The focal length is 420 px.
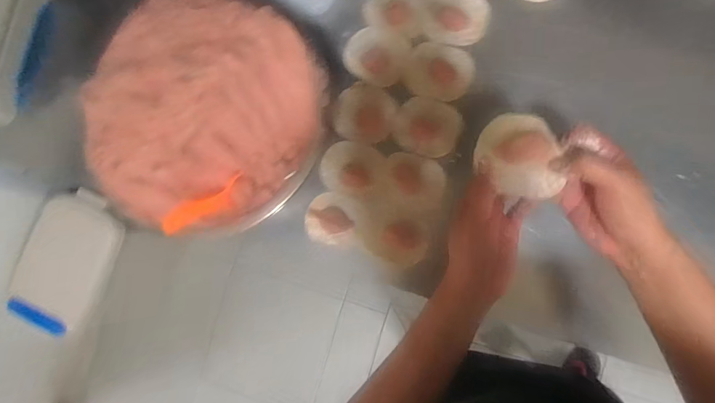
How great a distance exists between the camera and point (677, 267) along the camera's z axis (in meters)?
0.337

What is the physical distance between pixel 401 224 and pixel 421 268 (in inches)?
2.43

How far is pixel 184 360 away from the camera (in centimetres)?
157.4

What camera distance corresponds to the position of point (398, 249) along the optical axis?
540 millimetres

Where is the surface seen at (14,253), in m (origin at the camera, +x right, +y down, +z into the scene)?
(-0.904, 0.137, 1.111)

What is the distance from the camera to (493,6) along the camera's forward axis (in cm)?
54.8

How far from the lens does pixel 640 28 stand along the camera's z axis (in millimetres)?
511

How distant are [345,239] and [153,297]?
1154mm

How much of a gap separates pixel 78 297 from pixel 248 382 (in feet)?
2.185

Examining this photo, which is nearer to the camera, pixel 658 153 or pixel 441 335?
pixel 441 335

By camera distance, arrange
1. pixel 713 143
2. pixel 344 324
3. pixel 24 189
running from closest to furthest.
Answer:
pixel 713 143
pixel 24 189
pixel 344 324

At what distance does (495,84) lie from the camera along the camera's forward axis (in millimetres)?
549

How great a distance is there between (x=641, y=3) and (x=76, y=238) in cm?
144.4

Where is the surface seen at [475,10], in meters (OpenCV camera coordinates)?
(0.155, -0.250, 0.553)

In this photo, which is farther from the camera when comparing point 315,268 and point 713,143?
point 315,268

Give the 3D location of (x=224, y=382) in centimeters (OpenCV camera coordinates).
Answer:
(-50.2, 68.4, 159.7)

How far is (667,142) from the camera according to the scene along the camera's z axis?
506mm

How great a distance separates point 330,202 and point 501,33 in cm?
31.2

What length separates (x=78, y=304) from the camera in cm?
130.6

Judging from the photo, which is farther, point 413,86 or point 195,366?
point 195,366

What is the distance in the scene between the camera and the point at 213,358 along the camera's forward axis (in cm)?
158.1

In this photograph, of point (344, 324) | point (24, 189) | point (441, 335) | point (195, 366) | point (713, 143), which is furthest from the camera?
point (195, 366)

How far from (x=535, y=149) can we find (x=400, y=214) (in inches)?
8.01
